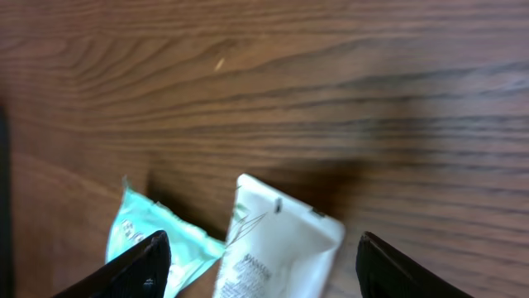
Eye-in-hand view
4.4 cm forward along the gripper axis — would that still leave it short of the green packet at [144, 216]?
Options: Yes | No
Yes
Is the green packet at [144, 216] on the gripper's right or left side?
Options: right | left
left
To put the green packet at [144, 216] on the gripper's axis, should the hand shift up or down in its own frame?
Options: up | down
down
